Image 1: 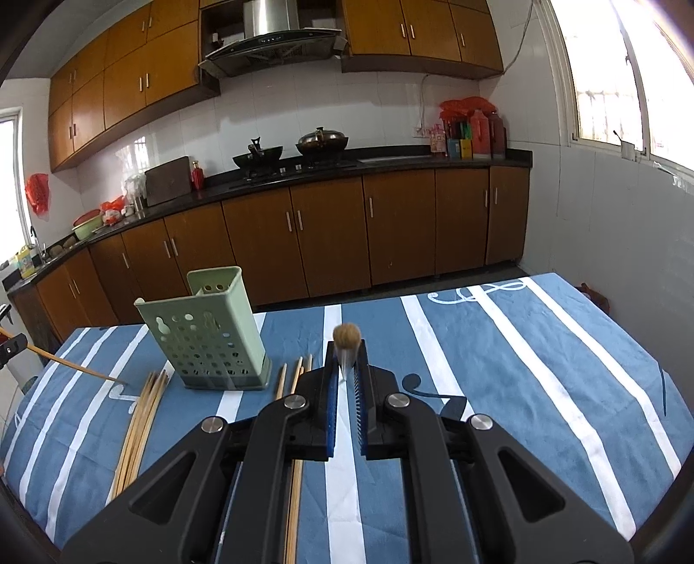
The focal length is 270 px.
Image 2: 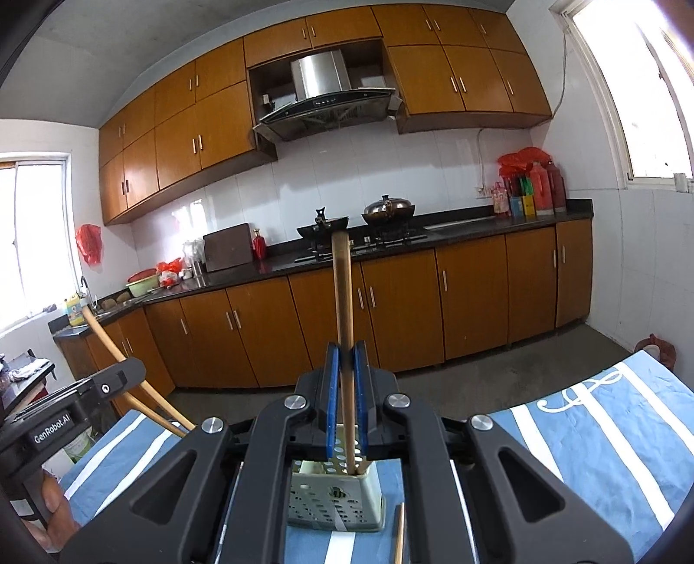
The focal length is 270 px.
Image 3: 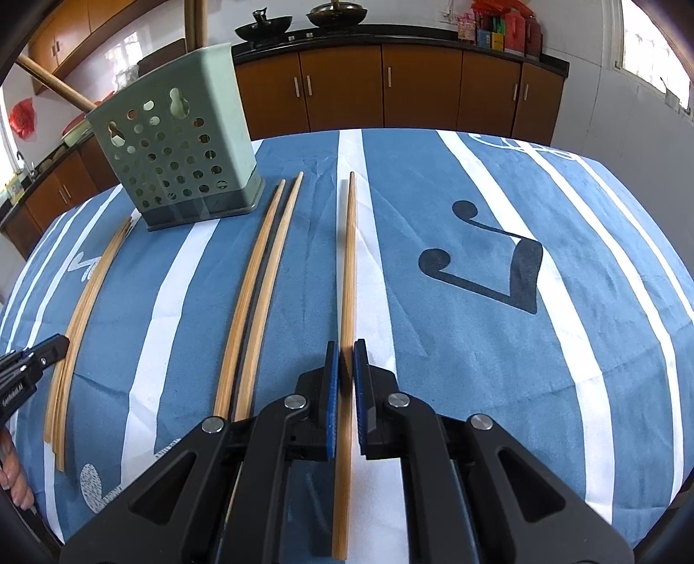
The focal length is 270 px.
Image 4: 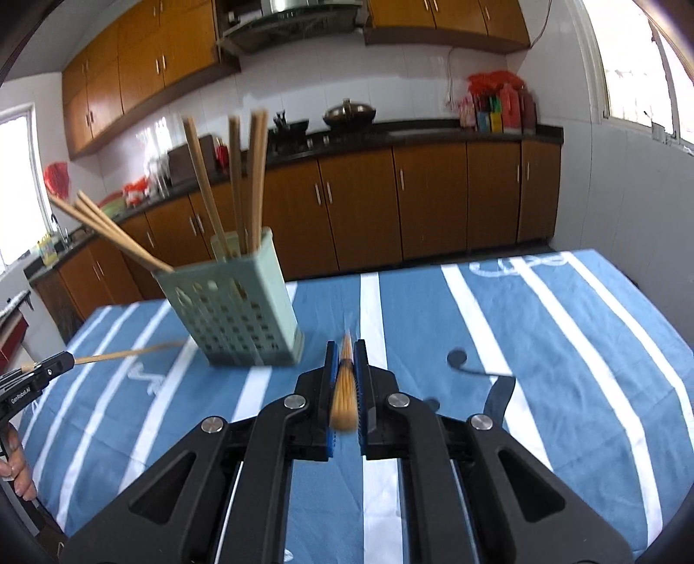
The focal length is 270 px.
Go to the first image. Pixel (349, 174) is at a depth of 1.30m.
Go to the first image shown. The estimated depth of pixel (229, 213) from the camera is 1.30m.
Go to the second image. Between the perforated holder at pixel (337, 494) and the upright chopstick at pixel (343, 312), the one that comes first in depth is the upright chopstick.
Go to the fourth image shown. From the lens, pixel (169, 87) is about 1.07m away.
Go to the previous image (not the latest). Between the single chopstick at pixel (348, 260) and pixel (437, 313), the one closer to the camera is pixel (437, 313).
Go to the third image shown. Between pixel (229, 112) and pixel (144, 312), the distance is 0.16m.
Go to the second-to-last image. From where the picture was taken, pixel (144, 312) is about 0.15m away.
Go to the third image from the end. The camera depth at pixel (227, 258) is 1.87m.
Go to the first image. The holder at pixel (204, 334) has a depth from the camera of 0.26m.
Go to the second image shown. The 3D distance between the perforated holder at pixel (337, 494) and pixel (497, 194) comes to 1.97m.
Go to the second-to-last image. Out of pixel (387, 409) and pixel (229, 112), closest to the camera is pixel (387, 409).
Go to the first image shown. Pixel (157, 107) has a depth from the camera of 1.16m.
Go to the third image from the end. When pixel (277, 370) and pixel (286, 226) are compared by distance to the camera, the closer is pixel (277, 370).
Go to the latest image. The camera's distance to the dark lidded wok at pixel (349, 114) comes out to 1.27m.
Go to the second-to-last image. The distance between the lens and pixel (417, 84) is 1.02m.
